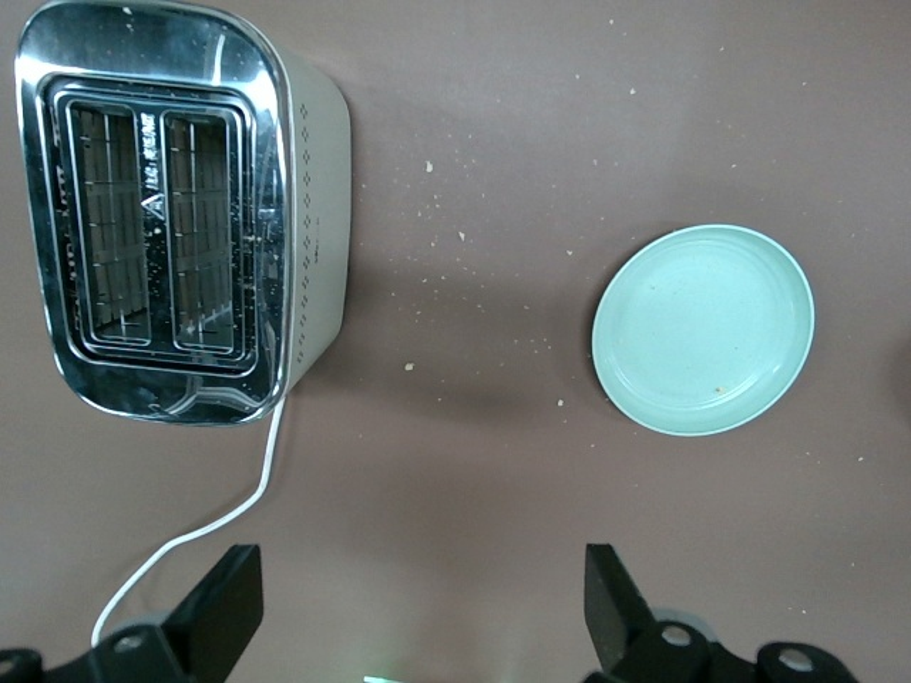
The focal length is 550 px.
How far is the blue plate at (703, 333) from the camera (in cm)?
49.2
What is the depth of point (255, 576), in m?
0.146
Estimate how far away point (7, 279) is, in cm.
51.9
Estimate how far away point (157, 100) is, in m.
0.296
